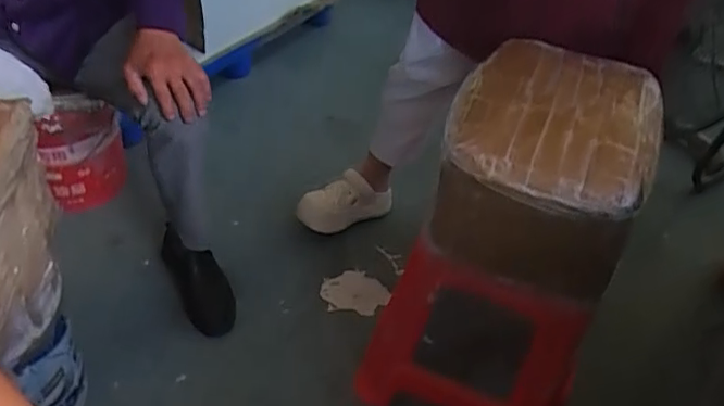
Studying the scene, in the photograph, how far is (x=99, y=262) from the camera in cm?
138.3

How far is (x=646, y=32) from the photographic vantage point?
39.21 inches

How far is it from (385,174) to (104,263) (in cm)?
64.7

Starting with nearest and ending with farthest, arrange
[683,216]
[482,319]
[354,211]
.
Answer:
[482,319], [354,211], [683,216]

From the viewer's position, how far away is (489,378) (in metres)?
1.308

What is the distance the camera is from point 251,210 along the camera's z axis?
4.714 ft

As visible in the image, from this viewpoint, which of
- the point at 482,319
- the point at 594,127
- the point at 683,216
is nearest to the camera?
the point at 594,127

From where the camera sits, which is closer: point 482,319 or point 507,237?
point 507,237

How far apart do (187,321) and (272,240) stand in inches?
11.04

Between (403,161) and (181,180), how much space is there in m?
0.478

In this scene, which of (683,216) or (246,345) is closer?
(246,345)

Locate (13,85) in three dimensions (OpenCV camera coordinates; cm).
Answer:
(-59.5, -20.1, 108.5)

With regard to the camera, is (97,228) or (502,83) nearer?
(502,83)

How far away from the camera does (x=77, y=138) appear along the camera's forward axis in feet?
4.449

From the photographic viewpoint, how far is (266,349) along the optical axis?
125.5 centimetres

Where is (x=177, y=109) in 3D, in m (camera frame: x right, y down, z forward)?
(-0.285, -0.145, 0.987)

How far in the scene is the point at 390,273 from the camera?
1.477 meters

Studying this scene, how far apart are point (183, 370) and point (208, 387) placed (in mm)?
61

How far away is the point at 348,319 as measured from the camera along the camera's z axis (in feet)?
4.327

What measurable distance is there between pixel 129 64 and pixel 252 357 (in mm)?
600

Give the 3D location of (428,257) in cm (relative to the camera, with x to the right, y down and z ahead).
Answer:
(10.2, 8.4, 97.2)

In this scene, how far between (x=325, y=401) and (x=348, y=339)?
13.1cm

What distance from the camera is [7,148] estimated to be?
2.670ft
